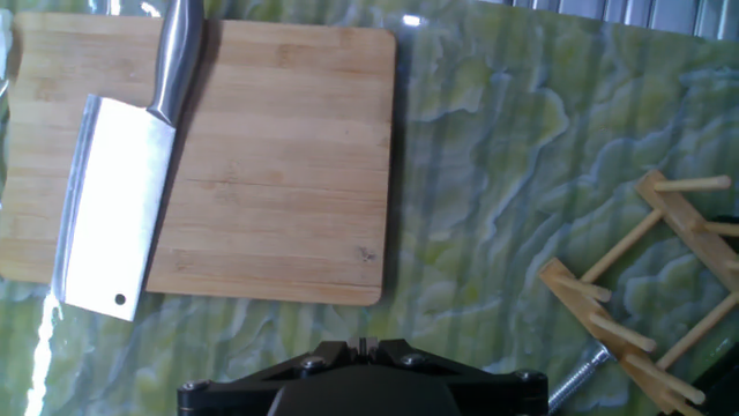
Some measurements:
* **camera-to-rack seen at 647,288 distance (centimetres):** 45
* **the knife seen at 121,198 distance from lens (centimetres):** 45
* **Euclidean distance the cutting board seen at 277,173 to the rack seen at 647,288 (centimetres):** 33
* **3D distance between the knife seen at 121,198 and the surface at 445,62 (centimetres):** 30
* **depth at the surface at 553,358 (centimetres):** 46
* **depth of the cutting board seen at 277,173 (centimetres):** 45
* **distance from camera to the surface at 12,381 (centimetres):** 48
